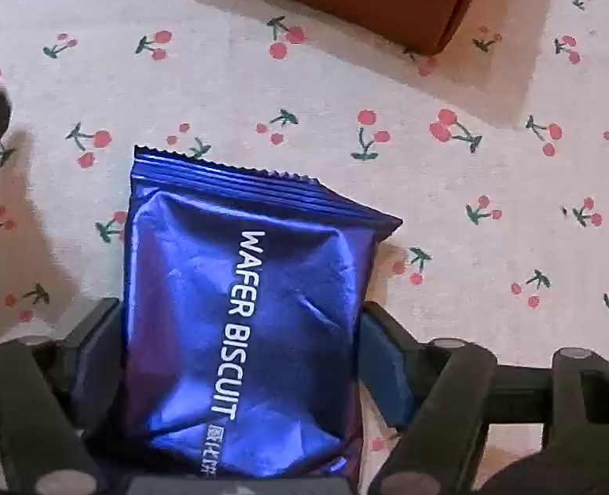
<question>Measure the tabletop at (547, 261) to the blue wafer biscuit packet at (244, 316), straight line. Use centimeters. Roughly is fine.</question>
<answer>10</answer>
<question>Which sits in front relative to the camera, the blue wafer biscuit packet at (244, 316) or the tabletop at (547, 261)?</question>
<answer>blue wafer biscuit packet</answer>
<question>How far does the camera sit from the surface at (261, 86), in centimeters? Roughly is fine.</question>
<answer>19</answer>
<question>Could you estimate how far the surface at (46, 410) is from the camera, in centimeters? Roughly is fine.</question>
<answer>7</answer>
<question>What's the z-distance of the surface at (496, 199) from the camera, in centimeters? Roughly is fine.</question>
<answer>18</answer>
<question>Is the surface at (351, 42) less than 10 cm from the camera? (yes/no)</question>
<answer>no</answer>
